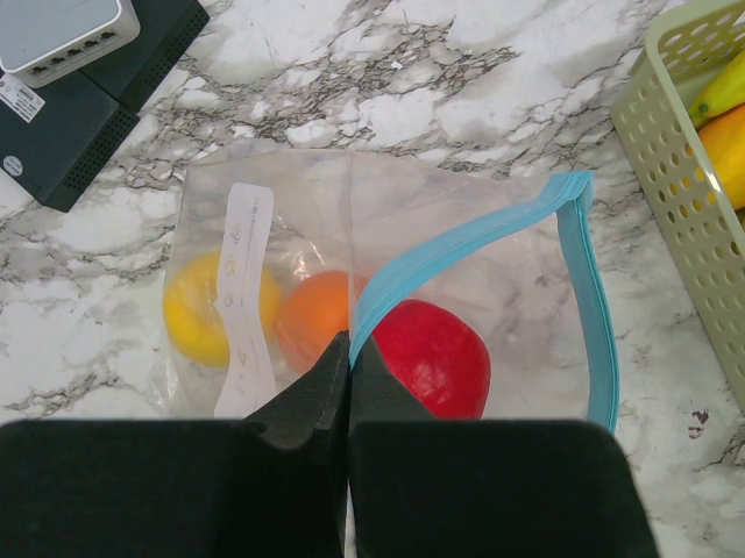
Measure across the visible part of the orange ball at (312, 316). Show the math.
True span: about 5.7 cm
Opposite edges: (282, 349), (348, 279)
Apparent span = sqrt((348 - 282)^2 + (349 - 279)^2) = 96 px
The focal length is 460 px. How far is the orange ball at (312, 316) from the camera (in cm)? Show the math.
Depth = focal length * true span / apparent span = 460 * 5.7 / 96 = 27.3 cm
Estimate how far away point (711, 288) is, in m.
0.276
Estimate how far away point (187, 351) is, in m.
0.282
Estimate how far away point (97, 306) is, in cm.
36.3
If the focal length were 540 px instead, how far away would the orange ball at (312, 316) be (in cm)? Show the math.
Depth = focal length * true span / apparent span = 540 * 5.7 / 96 = 32.1 cm
